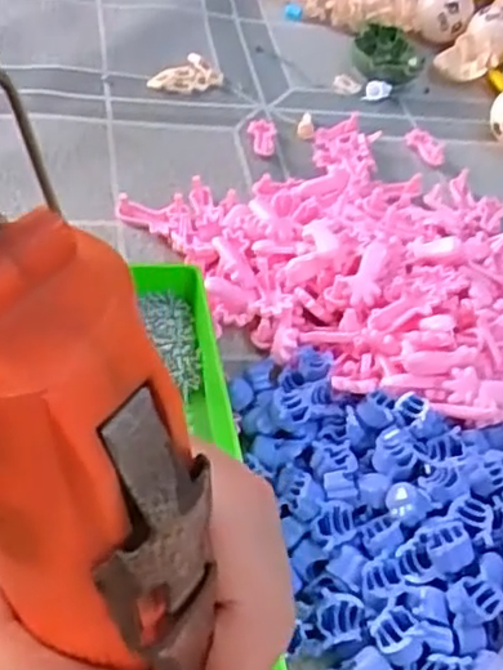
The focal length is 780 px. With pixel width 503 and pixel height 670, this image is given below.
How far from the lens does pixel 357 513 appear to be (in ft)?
1.142

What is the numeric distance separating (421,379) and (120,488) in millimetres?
303

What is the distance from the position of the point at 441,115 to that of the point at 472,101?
0.035 metres

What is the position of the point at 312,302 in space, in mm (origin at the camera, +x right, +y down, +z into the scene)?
(33, -18, 425)

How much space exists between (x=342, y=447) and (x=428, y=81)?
1.324 feet

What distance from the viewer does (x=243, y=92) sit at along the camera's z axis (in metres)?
0.598

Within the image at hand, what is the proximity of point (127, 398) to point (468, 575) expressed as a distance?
26.0 centimetres

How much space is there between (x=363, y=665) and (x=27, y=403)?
25.0 cm

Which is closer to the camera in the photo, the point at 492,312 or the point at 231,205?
the point at 492,312

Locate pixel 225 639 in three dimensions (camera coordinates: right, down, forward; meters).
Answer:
(-0.005, 0.058, 0.149)

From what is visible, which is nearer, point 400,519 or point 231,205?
point 400,519

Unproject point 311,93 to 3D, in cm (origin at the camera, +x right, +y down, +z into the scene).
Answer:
(4.6, -19.0, 61.6)

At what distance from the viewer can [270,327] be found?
423 millimetres

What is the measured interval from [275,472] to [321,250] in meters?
0.131

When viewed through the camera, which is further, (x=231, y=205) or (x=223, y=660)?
(x=231, y=205)

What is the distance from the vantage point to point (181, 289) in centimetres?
40.9

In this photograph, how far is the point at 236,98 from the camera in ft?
1.946

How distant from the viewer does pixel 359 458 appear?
376 millimetres

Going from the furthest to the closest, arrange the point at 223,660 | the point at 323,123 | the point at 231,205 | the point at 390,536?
the point at 323,123 → the point at 231,205 → the point at 390,536 → the point at 223,660

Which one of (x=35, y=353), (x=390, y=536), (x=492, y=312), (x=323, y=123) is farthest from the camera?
(x=323, y=123)

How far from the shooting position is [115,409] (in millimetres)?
99

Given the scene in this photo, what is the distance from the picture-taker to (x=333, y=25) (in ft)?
2.271

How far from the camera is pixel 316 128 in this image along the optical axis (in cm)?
58.0
